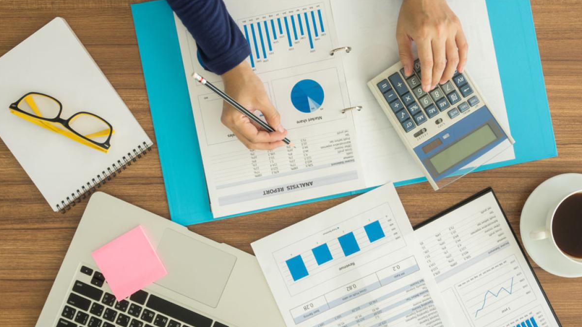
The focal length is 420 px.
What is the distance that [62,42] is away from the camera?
754 millimetres

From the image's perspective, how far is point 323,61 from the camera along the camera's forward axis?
756 mm

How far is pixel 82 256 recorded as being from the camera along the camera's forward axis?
2.49 ft

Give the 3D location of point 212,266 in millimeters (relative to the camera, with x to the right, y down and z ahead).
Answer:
(-139, 183, 756)

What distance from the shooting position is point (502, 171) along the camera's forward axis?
76cm

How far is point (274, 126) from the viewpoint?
28.4 inches

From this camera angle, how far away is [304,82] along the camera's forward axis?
2.48ft

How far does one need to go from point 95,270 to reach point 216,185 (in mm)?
264

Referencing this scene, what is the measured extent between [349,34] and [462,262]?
46cm

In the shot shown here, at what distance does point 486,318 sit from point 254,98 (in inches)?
22.4

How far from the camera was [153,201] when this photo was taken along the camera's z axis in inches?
30.1

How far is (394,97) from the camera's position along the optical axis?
73 cm

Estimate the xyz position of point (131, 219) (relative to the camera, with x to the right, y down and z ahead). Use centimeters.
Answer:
(-29, 10, 76)

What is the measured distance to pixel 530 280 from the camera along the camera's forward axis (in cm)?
76

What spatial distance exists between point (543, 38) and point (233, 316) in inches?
29.5

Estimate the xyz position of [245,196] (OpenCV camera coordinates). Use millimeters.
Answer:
(-82, 59, 762)

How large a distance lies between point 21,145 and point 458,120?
770 millimetres

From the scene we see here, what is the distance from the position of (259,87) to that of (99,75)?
0.29 m
